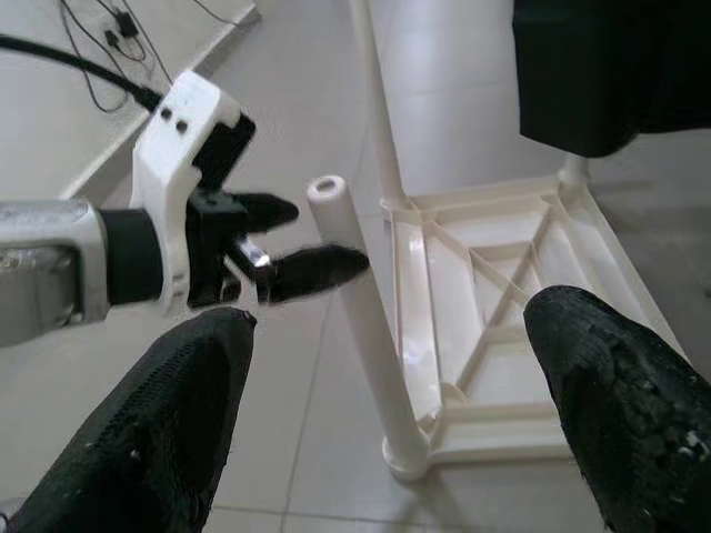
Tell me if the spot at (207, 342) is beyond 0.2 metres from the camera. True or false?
false
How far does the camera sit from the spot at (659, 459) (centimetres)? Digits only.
6.1
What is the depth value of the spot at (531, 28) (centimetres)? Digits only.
55.8
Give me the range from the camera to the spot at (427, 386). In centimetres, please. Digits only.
60.6
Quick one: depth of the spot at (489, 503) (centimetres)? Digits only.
51.2
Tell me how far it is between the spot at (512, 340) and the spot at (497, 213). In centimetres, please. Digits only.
29.5
